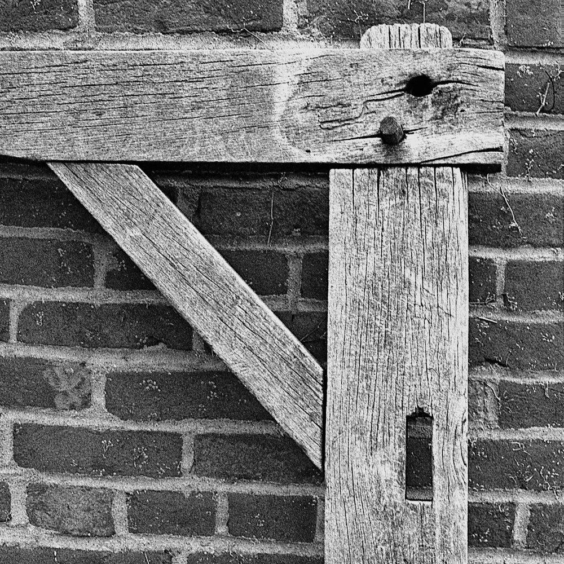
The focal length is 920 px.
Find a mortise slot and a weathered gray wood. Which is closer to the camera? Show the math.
Mortise slot: at (419, 457), depth ~ 115.0 cm
Weathered gray wood: at (205, 293), depth ~ 102.0 cm
Compare the depths: 102.0 < 115.0
Closer: weathered gray wood
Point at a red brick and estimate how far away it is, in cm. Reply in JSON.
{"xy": [104, 325], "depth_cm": 120.4}
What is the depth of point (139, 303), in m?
1.199
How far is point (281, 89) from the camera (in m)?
0.985
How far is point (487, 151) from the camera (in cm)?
97.3
